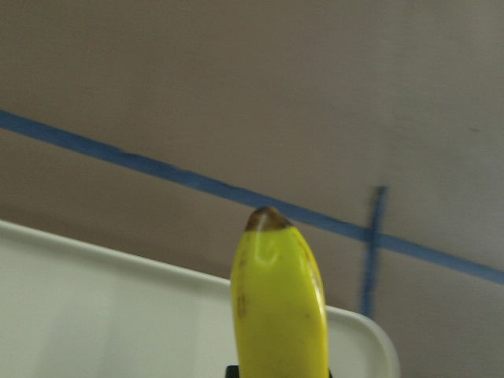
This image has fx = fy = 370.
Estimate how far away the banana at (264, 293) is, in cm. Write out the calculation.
Physical span: about 3.0 cm
Opposite edges: (232, 296), (323, 290)
Span in the image = sqrt((323 - 232)^2 + (296 - 290)^2) = 91 px
Depth = focal length * physical span / span in the image = 370 * 3.0 / 91 = 12.2 cm
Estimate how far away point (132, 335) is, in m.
0.20
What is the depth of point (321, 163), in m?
0.25
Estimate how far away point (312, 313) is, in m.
0.11
